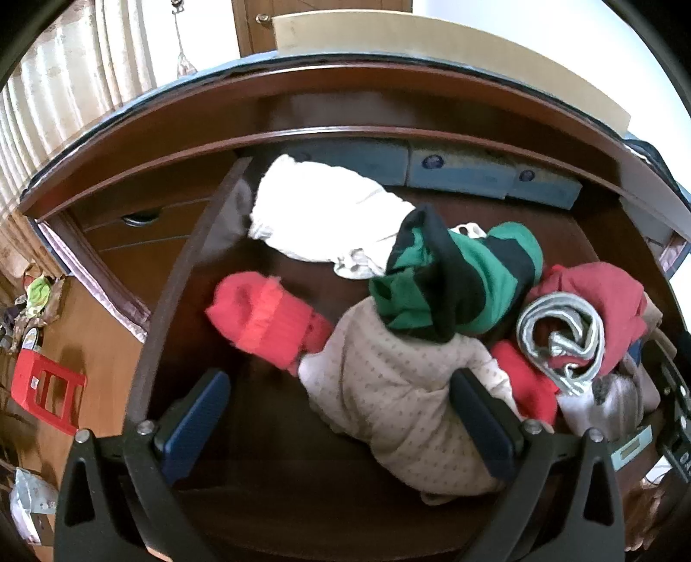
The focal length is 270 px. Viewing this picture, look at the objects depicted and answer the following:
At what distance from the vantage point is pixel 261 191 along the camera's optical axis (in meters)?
0.177

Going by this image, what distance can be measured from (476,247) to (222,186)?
15.5cm

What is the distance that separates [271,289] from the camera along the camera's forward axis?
132 millimetres

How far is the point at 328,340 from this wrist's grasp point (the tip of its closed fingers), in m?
0.013

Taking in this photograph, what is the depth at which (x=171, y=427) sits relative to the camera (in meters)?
0.065

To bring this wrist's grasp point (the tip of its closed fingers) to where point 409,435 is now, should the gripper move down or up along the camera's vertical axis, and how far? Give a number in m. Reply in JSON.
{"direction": "down", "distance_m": 0.023}

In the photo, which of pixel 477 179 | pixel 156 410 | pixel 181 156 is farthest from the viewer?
pixel 477 179

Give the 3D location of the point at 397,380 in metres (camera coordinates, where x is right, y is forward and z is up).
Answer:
(0.024, 0.107, -0.036)

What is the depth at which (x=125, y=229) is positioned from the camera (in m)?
0.254

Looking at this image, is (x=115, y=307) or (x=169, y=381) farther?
(x=115, y=307)

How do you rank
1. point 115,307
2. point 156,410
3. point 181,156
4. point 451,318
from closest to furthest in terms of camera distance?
1. point 156,410
2. point 451,318
3. point 181,156
4. point 115,307

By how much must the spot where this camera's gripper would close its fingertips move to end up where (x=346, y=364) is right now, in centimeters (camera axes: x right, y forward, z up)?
(0.3, -1.1, 0.3)

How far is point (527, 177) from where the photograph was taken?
8.69 inches

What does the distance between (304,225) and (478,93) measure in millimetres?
150

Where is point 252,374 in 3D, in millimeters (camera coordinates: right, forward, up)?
(-54, 153, -49)

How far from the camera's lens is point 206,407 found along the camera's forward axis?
0.282ft

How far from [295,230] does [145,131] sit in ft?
0.468

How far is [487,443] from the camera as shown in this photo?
0.069 metres

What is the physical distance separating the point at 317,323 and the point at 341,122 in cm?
12.5

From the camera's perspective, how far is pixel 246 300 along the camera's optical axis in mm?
126

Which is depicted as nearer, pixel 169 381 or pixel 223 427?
pixel 169 381

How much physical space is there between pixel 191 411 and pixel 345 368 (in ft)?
0.228

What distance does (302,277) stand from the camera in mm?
196

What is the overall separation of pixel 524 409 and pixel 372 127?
194 millimetres

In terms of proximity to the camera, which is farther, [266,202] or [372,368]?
[266,202]

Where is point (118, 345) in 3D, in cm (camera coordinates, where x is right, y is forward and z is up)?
(-45.4, 39.7, -10.4)

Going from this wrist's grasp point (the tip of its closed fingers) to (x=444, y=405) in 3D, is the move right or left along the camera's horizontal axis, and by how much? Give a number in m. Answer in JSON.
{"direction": "right", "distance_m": 0.043}
